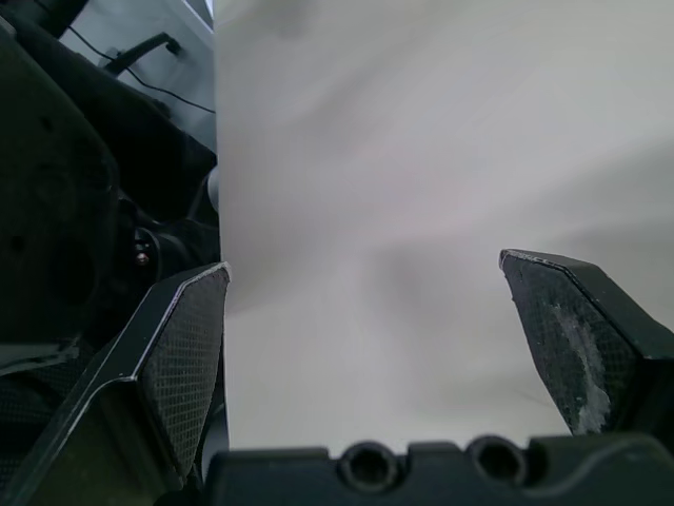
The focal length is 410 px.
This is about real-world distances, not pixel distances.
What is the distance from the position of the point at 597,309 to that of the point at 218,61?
0.246 metres

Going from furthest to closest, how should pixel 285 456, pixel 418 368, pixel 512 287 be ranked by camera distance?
pixel 418 368 → pixel 512 287 → pixel 285 456

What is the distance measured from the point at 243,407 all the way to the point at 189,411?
3.83 inches

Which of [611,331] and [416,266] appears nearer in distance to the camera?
[611,331]

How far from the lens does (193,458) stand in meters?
0.072

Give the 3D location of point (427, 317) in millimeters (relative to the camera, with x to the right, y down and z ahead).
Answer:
(30, 22, 139)

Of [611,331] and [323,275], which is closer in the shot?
[611,331]

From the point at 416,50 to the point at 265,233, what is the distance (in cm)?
10.7

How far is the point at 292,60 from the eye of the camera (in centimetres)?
21.8

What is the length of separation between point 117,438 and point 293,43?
0.701 feet

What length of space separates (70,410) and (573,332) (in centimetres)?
8.1

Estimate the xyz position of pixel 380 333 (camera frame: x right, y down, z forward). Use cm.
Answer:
(1.5, 2.9, 14.7)

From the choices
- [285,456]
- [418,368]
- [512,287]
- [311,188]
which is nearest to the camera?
[285,456]

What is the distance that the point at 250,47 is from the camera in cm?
23.6

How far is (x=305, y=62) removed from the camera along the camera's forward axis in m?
0.212

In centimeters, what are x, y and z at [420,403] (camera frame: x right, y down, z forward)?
(2.6, 4.8, 12.9)

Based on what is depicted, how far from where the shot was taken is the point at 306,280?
0.169m

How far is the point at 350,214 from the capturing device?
6.73 inches

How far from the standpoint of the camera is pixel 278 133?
20.4 centimetres

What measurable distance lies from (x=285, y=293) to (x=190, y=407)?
0.325 ft

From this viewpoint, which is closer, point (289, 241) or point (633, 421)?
point (633, 421)

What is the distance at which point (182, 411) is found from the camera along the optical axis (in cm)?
7.1

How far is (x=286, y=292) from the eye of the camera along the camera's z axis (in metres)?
0.172
